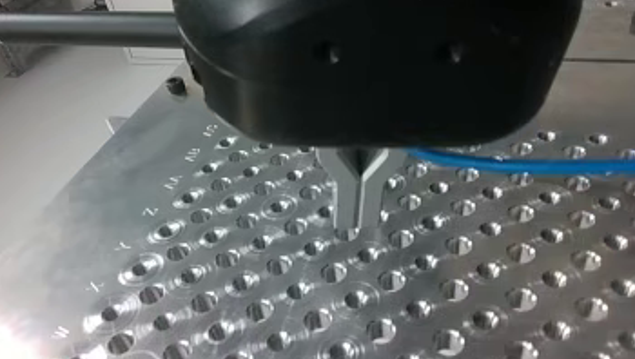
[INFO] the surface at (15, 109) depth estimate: 1.81 m
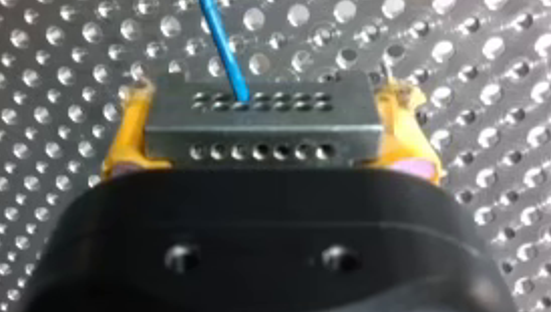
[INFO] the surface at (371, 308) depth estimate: 0.07 m
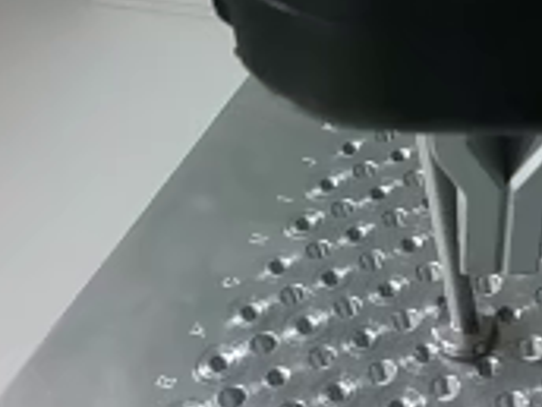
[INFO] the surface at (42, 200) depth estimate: 1.53 m
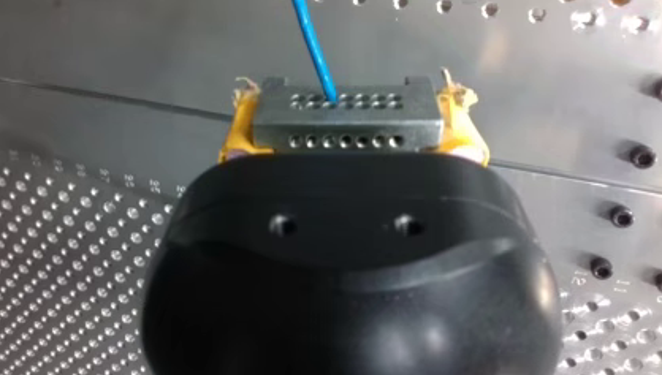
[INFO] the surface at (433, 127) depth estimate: 0.11 m
